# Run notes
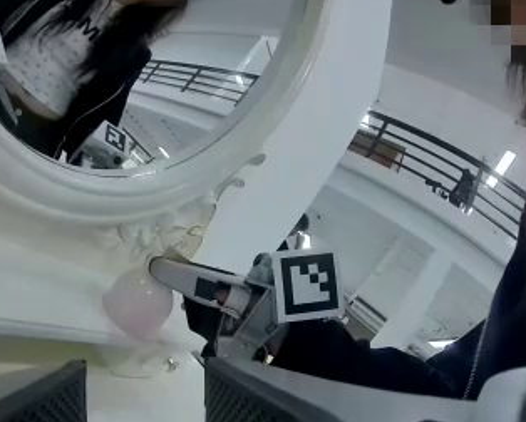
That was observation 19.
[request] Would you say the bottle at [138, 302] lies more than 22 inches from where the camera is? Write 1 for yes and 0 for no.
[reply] 0
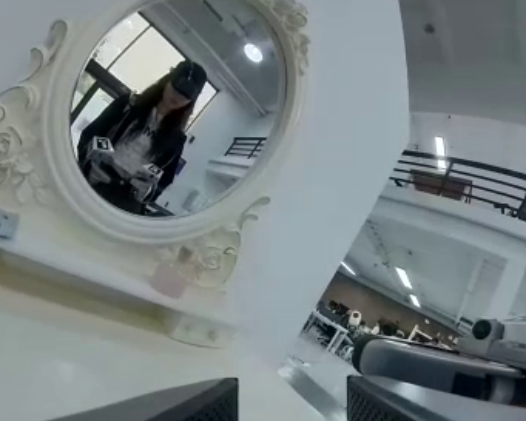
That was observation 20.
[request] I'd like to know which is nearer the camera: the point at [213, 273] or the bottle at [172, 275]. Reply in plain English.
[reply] The bottle at [172, 275], by the look of it.
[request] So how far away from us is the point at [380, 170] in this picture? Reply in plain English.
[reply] I'd say 41.5 inches.
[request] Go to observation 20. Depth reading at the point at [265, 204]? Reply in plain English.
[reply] The camera is 25.8 inches from the point at [265, 204].
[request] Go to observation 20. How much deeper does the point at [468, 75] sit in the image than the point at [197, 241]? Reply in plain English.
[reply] I'd say 97.2 inches.
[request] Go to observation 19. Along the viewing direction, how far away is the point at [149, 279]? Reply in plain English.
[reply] Depth: 9.7 inches.
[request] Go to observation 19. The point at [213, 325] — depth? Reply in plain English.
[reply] Around 10.8 inches.
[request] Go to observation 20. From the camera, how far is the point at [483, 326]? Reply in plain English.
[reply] The point at [483, 326] sits about 4.6 inches away.
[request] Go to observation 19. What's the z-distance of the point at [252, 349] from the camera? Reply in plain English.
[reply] Depth: 9.2 inches.
